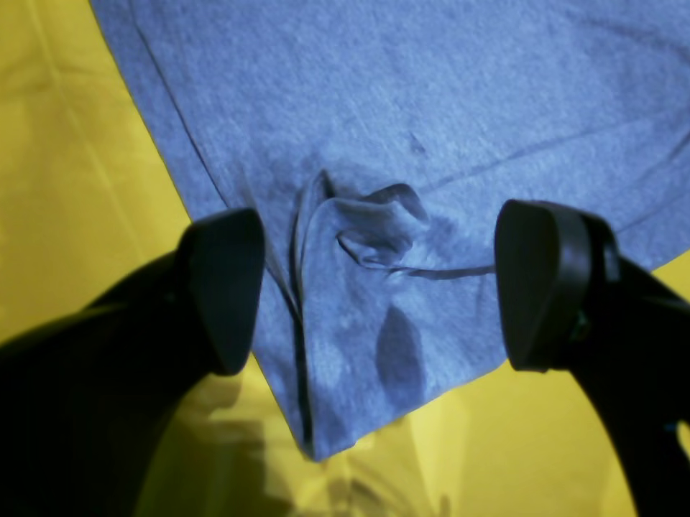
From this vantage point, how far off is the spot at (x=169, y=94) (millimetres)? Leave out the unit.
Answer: 238
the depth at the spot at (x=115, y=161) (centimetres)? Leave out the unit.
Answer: 22.5
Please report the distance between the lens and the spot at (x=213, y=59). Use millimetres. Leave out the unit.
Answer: 248
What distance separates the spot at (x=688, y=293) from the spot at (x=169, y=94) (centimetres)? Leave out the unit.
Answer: 37.0
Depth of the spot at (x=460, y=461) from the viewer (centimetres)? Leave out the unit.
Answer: 20.4
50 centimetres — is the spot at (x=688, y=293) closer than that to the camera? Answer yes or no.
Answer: yes
